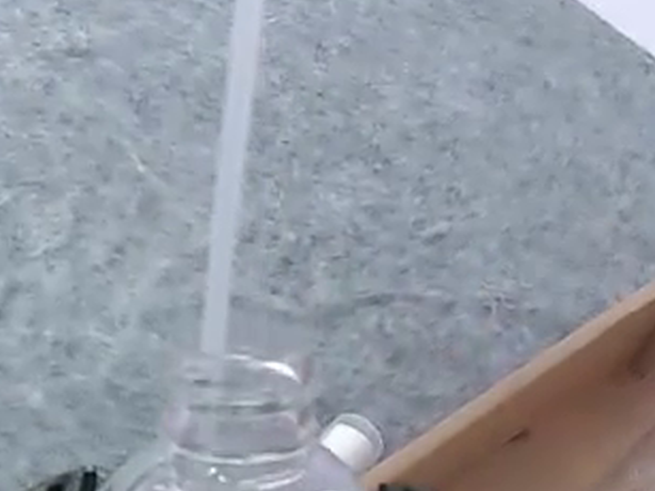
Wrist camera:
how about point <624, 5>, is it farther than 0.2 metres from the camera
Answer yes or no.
Yes
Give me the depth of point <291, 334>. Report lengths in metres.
0.315 metres
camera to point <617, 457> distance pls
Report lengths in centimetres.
31.3 centimetres
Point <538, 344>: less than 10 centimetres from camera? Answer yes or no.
No
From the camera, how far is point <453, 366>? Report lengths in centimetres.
32.4 centimetres
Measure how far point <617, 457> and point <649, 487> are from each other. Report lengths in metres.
0.022 metres
